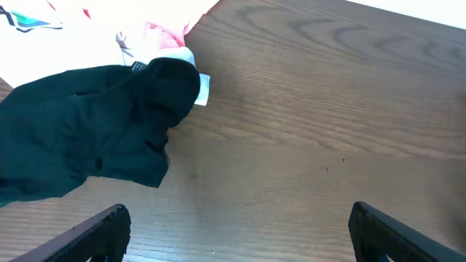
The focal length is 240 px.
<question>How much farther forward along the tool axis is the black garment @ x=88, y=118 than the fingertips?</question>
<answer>Roughly 8 inches ahead of the tips.</answer>
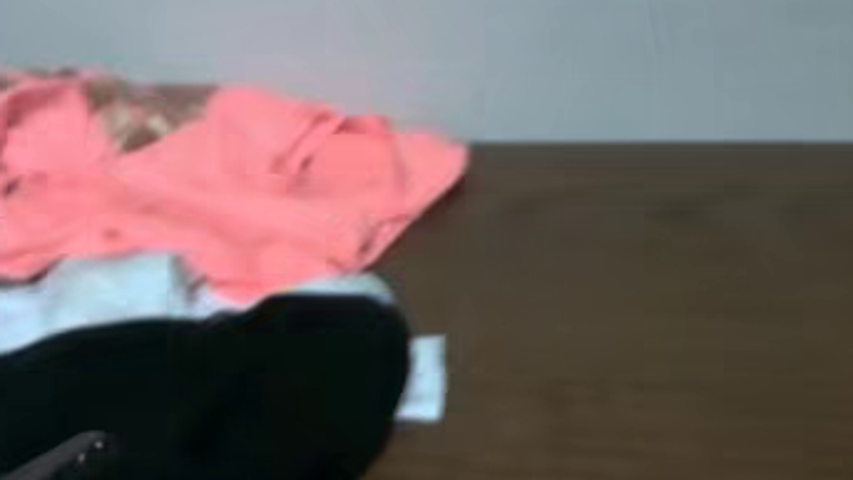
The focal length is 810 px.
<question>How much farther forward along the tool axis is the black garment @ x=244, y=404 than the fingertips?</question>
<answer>Roughly 8 inches ahead of the tips.</answer>
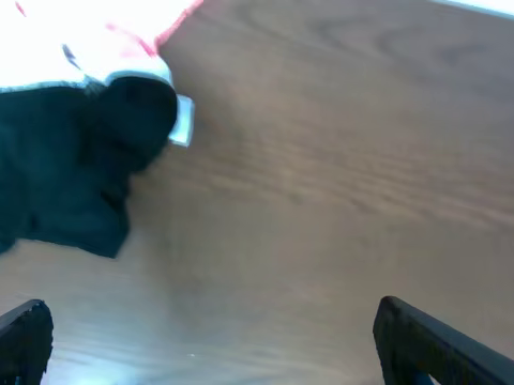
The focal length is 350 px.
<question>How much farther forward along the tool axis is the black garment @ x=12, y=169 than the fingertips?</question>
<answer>Roughly 8 inches ahead of the tips.</answer>
